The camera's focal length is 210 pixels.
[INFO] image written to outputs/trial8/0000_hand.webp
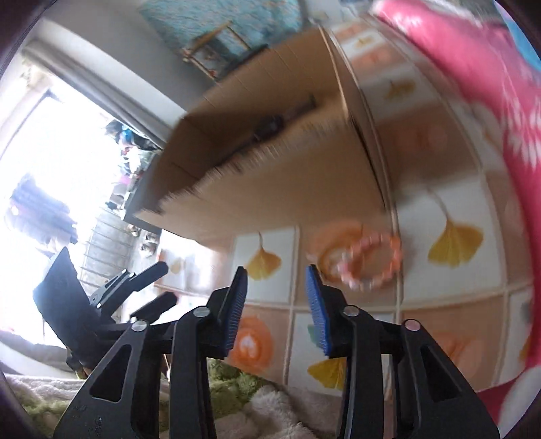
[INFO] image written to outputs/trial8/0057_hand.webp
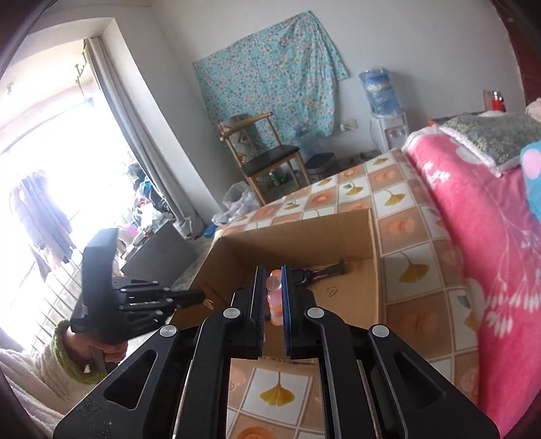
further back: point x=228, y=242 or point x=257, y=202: point x=257, y=202
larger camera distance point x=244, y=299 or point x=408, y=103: point x=408, y=103
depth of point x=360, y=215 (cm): 29
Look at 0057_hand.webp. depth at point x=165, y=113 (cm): 132
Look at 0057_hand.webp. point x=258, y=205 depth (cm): 166
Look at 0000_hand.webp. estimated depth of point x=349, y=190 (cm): 14
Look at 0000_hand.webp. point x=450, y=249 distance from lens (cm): 12
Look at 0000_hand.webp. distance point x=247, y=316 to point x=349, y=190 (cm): 17
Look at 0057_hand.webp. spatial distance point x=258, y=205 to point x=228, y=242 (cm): 125
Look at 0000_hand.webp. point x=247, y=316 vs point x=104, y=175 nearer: point x=247, y=316
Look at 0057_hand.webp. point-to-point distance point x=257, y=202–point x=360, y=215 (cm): 140
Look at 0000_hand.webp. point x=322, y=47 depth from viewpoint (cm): 19
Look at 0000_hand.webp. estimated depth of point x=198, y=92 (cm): 151
